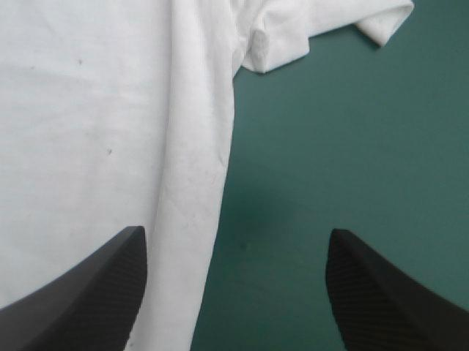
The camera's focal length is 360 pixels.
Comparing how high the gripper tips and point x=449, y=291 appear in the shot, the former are higher.
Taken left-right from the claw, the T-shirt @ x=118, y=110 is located 68 millimeters left.
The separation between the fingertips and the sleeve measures 144 millimeters.
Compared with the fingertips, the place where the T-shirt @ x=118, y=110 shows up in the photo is higher.
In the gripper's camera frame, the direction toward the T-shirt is up.
